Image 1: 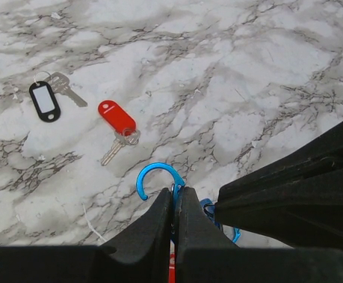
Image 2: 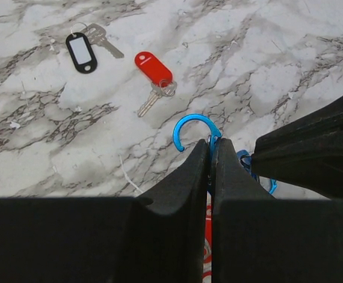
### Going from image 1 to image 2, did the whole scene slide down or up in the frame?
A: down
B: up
B

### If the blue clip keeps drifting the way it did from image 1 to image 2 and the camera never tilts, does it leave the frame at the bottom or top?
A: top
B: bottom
A

